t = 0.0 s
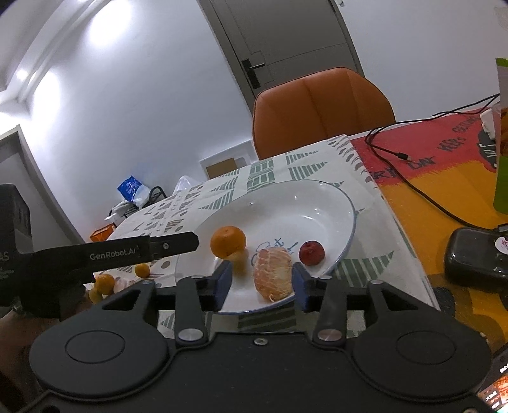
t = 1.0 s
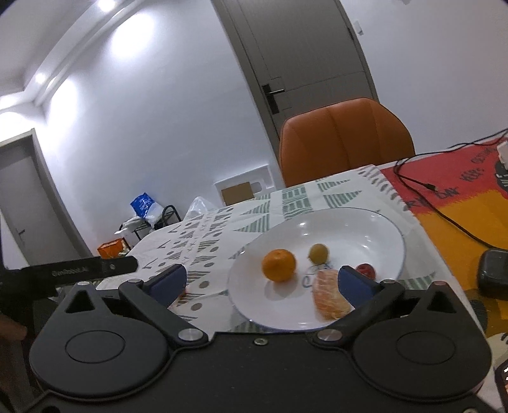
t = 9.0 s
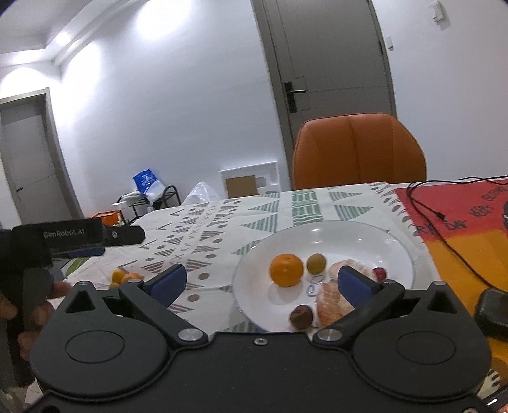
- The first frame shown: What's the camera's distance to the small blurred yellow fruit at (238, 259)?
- 27.3 centimetres from the camera.
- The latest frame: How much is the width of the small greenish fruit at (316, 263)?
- Looks like 2.6 centimetres.
